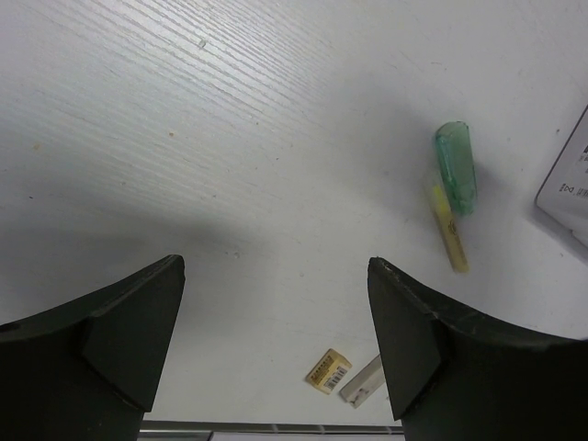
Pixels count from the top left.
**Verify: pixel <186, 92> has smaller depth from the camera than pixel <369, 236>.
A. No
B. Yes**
B

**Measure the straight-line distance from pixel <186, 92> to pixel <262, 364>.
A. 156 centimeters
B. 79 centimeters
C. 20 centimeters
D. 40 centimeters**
C

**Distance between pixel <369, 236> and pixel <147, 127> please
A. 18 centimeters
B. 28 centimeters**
A

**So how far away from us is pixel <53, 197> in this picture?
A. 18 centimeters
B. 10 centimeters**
A

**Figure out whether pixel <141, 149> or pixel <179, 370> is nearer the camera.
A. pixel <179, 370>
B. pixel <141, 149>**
B

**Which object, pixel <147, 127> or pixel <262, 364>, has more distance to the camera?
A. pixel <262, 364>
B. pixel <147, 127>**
A

